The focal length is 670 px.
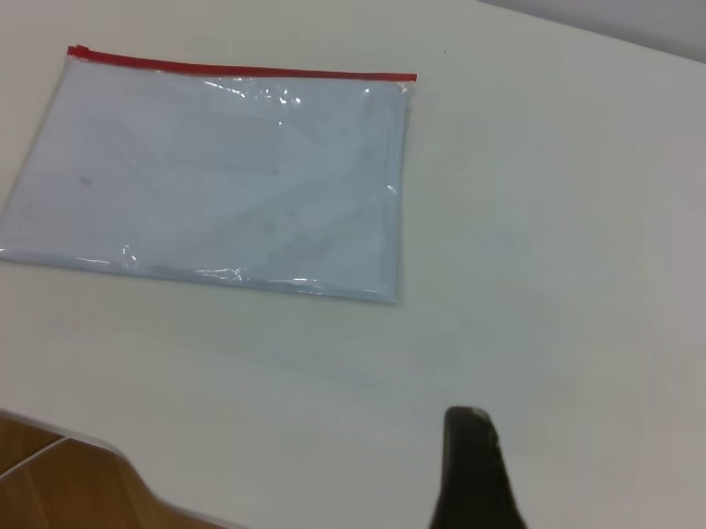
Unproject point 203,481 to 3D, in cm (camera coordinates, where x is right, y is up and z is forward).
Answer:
(-9.5, -14.1, 44.9)

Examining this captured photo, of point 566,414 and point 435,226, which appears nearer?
point 566,414

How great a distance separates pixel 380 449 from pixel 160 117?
0.350 meters

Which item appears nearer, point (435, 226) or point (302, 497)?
point (302, 497)

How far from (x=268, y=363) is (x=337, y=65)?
318 mm

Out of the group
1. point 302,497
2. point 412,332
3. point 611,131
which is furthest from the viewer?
point 611,131

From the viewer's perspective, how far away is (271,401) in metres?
0.481

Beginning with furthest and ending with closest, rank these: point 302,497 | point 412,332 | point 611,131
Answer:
point 611,131 > point 412,332 > point 302,497

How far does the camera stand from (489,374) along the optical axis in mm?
505

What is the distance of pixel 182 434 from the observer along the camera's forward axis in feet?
1.520

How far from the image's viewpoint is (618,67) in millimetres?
692

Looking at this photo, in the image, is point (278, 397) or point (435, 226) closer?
point (278, 397)

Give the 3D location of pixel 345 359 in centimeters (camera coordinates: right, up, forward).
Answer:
(-0.1, -6.7, 50.1)

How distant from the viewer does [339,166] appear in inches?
23.29

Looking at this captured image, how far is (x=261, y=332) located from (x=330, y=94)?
25.4 cm

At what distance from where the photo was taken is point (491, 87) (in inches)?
26.00

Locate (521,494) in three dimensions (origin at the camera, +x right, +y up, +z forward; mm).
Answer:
(119, -153, 462)

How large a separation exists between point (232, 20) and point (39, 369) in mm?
392

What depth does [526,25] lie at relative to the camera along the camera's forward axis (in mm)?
714

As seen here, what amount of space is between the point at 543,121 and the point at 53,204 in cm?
44.4

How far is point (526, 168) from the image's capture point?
612 mm

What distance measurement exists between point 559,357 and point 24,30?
1.875ft

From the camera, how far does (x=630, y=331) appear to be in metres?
0.535
